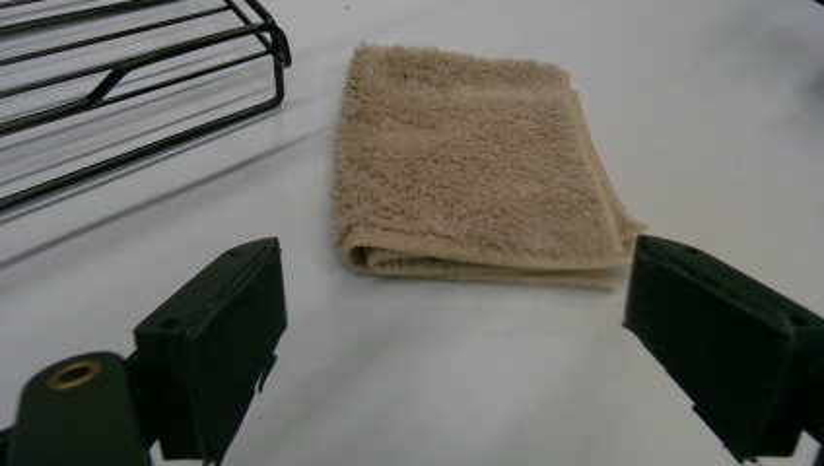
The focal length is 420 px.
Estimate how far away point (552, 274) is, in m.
0.18
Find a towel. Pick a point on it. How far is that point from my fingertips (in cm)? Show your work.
Where the fingertips would meet: at (451, 257), depth ~ 11.2 cm
Towel: at (477, 199), depth ~ 17.8 cm
Ahead = object depth - fingertip depth = 17.8 - 11.2 = 6.6 cm
Right of the fingertips ~ 1.7 cm
Down from the fingertips ~ -2.1 cm
Straight-line distance = sqrt(ahead**2 + right**2 + down**2) = sqrt(6.6**2 + 1.7**2 + (-2.1)**2) = 7.1 cm
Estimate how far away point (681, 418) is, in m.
0.16
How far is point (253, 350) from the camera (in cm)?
8.0
